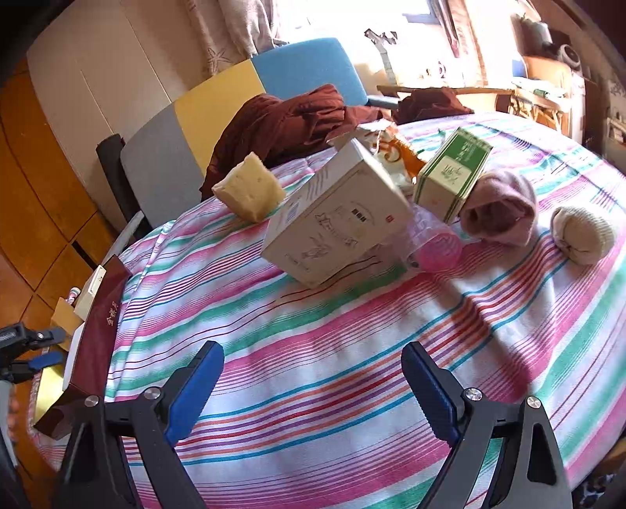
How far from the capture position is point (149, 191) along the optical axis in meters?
0.866

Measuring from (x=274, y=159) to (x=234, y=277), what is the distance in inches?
10.77

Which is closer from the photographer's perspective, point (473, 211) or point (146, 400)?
point (146, 400)

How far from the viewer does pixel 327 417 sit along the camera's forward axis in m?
0.113

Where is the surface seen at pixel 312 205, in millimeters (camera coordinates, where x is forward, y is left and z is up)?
(137, 0, 41)

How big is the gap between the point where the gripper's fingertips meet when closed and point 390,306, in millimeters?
56

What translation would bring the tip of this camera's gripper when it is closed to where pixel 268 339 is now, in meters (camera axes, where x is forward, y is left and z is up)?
(0.035, 0.032, -0.009)

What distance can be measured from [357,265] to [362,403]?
10.6 centimetres

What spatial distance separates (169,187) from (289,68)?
2.328 feet

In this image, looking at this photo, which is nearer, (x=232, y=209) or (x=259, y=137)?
(x=232, y=209)

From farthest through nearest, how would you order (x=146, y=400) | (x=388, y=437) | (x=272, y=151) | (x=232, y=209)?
(x=272, y=151)
(x=232, y=209)
(x=388, y=437)
(x=146, y=400)

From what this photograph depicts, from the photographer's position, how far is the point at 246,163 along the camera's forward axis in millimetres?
249

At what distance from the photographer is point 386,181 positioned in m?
0.124

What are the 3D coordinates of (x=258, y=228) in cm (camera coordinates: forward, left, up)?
(28.4, 6.5, 5.6)

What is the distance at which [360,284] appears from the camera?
6.77 inches

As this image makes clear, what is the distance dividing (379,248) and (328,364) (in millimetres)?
103

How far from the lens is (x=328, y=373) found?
0.438ft

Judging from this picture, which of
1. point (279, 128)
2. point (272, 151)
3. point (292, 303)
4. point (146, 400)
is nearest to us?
point (146, 400)

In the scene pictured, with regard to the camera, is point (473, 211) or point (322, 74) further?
point (322, 74)

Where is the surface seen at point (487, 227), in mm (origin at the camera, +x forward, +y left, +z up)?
(125, -115, 31)

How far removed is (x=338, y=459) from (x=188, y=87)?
1399 mm

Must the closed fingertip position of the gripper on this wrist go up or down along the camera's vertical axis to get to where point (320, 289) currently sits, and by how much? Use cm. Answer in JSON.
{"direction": "up", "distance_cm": 2.6}

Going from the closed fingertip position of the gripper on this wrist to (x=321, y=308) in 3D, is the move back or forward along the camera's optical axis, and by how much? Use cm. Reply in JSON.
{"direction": "forward", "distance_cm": 4.2}

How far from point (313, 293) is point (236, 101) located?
929 mm

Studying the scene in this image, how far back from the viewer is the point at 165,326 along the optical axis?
0.700ft

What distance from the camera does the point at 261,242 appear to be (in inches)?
10.29

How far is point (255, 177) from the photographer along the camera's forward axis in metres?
0.263
